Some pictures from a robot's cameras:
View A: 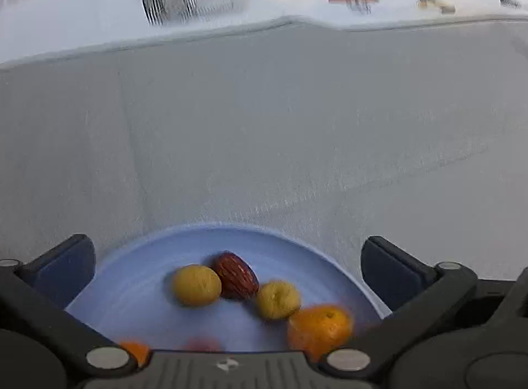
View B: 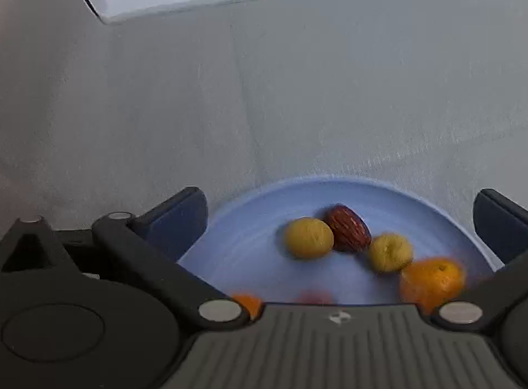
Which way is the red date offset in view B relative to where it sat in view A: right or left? right
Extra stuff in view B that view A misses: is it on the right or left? left
